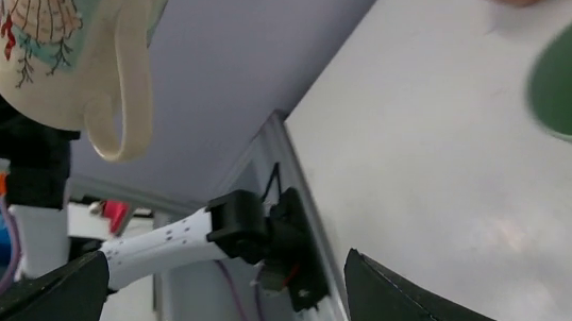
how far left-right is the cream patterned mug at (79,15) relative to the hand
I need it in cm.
7.7 left

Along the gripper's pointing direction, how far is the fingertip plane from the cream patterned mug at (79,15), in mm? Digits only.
126

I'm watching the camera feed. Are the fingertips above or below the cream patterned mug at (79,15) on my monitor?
below

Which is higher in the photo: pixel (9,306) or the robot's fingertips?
the robot's fingertips

